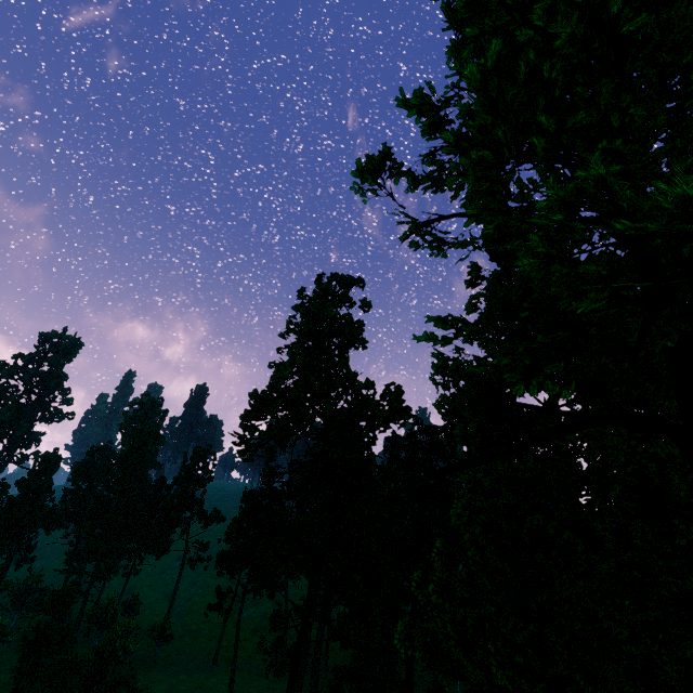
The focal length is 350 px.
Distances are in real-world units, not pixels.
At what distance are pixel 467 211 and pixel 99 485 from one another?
76.4 metres

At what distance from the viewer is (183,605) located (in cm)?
6669

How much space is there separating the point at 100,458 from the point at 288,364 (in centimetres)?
5266

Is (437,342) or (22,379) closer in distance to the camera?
(437,342)

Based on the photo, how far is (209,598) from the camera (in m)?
69.2

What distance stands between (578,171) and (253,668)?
70.9 meters

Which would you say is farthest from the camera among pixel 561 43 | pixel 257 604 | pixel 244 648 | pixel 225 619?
pixel 257 604

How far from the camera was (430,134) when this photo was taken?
35.2ft

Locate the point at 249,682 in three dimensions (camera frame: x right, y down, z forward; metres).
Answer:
(-13.12, 45.51, 46.91)

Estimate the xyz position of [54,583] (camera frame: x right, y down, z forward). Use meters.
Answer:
(-61.90, 50.19, 73.50)

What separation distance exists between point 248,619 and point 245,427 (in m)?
52.3

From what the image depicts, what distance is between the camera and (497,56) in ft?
15.8

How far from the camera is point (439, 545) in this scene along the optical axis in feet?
37.0

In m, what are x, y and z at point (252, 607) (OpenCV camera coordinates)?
(-18.13, 50.61, 67.06)

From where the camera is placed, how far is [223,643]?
5700 cm

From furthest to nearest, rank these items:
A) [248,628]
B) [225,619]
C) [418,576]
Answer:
[248,628], [225,619], [418,576]

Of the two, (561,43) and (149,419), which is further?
(149,419)

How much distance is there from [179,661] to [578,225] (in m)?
71.6

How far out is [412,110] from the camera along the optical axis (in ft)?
33.3

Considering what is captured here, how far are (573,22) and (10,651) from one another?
8528cm

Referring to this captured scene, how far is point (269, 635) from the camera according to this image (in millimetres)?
60688

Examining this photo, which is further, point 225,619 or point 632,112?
point 225,619

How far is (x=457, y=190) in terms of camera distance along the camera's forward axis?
750 centimetres
